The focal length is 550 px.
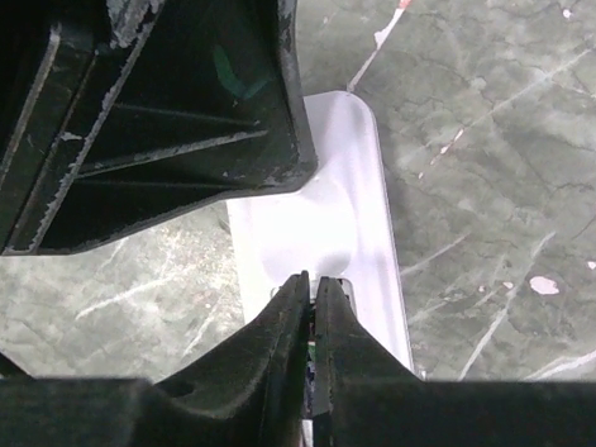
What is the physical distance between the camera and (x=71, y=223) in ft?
0.35

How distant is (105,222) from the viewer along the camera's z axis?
0.365 feet

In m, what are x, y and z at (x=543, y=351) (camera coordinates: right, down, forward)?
(0.076, 0.039, 0.164)

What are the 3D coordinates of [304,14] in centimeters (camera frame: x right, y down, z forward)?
(0.2, -6.7, 17.7)

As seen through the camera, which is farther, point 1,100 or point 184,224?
point 184,224

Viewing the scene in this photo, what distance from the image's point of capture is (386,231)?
0.17 metres

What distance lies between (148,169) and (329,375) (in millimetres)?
59

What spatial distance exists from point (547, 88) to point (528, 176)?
2.7 centimetres

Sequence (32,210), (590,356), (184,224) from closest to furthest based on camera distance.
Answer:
(32,210) → (590,356) → (184,224)

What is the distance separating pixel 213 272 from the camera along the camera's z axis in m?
0.19

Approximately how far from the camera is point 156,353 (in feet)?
0.65

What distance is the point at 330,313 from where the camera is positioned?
0.368 feet

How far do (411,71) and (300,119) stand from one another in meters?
0.06

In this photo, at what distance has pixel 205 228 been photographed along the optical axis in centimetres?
19.0

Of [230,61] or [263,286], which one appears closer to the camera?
[230,61]

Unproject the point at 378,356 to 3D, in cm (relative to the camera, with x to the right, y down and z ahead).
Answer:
(1.3, 2.2, 9.0)

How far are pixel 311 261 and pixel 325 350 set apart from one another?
78 millimetres

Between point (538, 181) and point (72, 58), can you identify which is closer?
point (72, 58)

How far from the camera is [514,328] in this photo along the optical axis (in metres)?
0.17

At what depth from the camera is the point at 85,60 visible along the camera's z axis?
69 millimetres

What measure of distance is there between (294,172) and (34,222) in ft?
0.23

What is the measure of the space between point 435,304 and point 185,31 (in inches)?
4.62

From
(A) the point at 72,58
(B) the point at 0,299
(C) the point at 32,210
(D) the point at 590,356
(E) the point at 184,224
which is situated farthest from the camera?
(B) the point at 0,299
